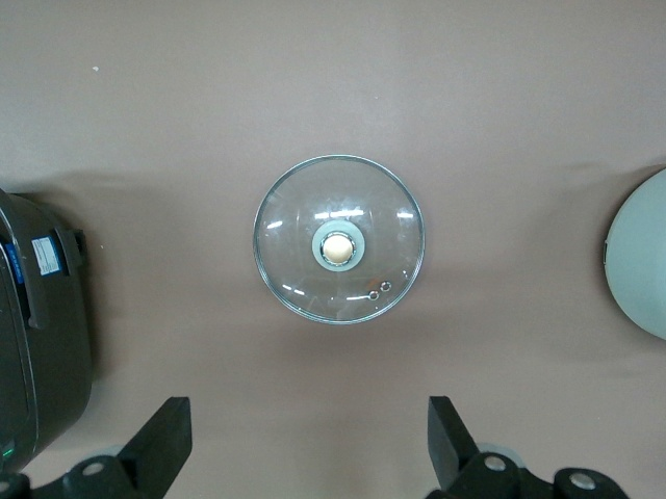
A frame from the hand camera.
Prompt: the move, not forward, that aims the claw at the lid seen at <340, 238>?
Response: Shift 0.6 inches right and 2.0 inches up.

Prompt: how far do I still have to push forward to be even with the lid seen at <340, 238>
Response: About 14.1 inches, forward only.

